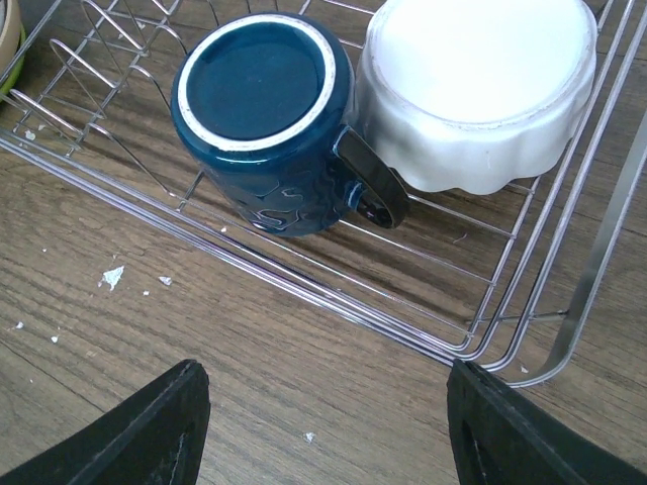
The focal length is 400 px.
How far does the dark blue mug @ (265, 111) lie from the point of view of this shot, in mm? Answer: 166mm.
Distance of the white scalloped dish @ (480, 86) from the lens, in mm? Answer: 195mm.
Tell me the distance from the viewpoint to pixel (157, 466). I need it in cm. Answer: 7.6cm.
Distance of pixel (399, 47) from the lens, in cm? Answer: 21.2cm.
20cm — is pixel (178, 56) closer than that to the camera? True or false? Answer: False.
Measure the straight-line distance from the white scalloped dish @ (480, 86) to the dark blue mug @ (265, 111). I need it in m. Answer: 0.110m.
